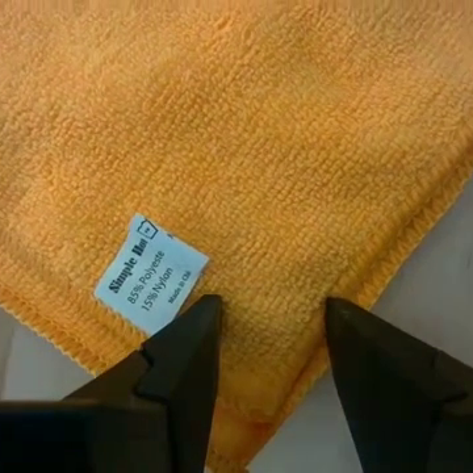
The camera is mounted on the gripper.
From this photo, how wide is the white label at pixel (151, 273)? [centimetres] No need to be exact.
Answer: A grasp on the white label at pixel (151, 273) requires a jaw opening of about 2 cm.
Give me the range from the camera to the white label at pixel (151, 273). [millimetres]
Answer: Measured from the camera, the white label at pixel (151, 273) is 105 mm away.
